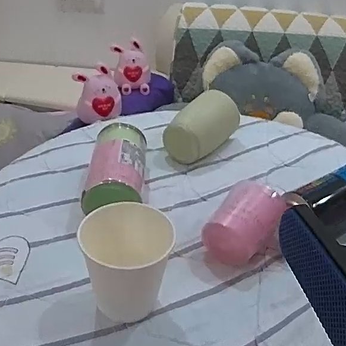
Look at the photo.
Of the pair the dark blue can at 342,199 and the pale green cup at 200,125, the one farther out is the pale green cup.
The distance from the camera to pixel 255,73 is 102.5 centimetres.
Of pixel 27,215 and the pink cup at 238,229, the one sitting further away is pixel 27,215.
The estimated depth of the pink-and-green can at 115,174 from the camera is 37.6 centimetres.
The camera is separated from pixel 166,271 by 35.0 centimetres.
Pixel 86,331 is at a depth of 28.4 centimetres.
